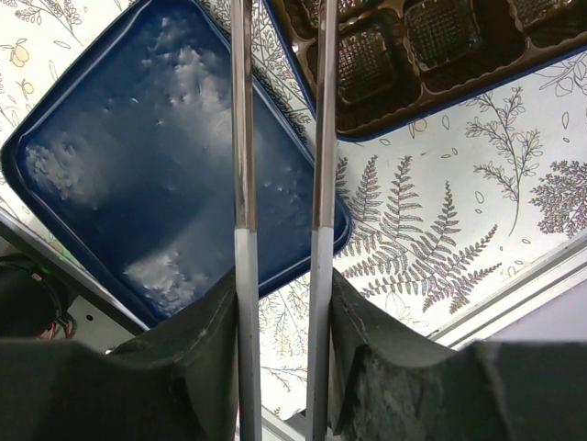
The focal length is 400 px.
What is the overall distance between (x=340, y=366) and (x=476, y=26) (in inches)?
7.43

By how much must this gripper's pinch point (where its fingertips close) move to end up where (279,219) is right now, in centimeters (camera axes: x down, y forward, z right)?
(-2.1, 11.5, -0.6)

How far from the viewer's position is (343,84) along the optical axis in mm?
221

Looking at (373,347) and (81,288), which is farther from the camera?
(81,288)

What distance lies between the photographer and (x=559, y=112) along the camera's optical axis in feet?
0.709

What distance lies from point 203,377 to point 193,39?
20.4 cm

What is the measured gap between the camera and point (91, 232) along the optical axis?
0.288m

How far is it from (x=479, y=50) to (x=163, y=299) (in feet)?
0.874

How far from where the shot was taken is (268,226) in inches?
10.53

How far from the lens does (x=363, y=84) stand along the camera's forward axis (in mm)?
219

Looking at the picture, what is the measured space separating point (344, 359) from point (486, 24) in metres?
0.188

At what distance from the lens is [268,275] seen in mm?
284

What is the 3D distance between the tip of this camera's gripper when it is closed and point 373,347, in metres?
0.080

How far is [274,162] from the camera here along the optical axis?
24.8 cm

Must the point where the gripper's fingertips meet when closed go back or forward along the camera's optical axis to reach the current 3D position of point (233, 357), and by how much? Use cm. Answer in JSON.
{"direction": "back", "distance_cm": 4.4}

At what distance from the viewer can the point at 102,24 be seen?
0.748 feet

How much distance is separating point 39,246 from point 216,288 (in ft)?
0.850

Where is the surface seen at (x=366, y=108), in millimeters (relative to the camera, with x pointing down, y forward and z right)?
(-58, 209, 38)

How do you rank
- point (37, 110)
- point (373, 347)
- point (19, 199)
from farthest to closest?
point (19, 199)
point (37, 110)
point (373, 347)

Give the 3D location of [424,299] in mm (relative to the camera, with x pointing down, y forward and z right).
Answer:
(55, 278, 91)

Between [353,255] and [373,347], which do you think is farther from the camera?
[353,255]

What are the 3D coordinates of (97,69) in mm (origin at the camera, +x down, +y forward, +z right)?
(-91, 237, -118)

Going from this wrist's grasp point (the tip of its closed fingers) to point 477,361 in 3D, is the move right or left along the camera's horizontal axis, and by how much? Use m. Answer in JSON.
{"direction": "right", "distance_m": 0.019}

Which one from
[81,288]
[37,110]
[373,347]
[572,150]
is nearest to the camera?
[373,347]

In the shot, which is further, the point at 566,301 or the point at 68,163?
the point at 566,301

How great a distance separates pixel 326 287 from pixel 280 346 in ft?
0.707

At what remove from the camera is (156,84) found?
236mm
